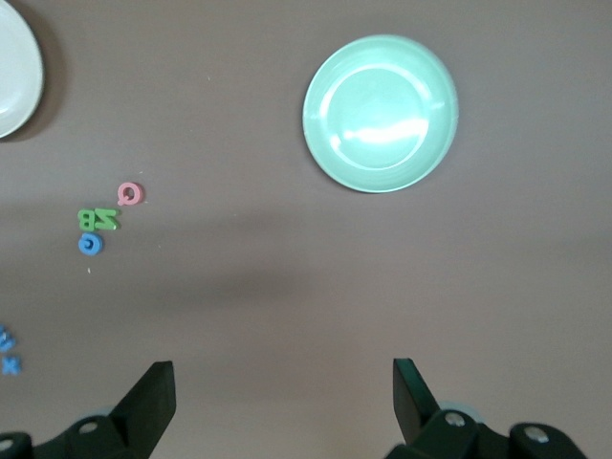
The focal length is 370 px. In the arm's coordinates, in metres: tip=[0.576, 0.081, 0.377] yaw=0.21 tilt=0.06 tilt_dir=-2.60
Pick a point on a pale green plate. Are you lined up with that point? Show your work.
Pale green plate: at (381, 112)
Where the gripper would land: (312, 237)
Gap right in the image ≈ 0.093 m
Gap up in the image ≈ 0.170 m
Image right, in the arm's axes = (cos(yaw), sin(yaw)) = (cos(0.21), sin(0.21)) = (0.978, 0.208)
Image up, in the arm's axes = (-sin(yaw), cos(yaw)) = (-0.208, 0.978)
Move = gap right × image right + gap up × image up = 0.093 × (0.978, 0.208) + 0.170 × (-0.208, 0.978) = (0.056, 0.186) m
Target = tip + move = (0.576, 0.081) + (0.056, 0.186) = (0.632, 0.267) m
Distance to move = √(0.056² + 0.186²) = 0.194 m
Lined up (within 0.02 m)? 0.194 ≥ 0.02, so no
